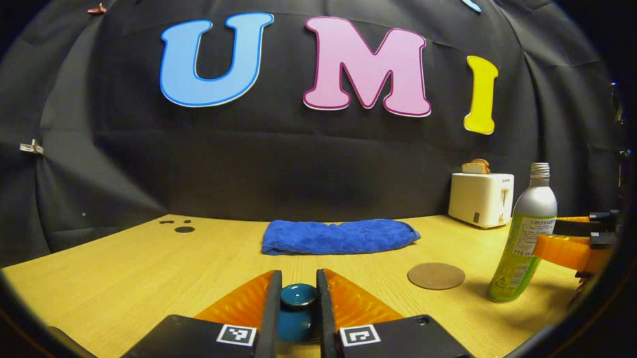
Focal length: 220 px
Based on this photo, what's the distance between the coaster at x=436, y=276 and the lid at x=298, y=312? 11.5 inches
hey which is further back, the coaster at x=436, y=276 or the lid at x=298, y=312 the coaster
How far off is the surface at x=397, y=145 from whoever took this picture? 23.0 inches
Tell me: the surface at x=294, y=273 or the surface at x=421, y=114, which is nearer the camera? the surface at x=294, y=273
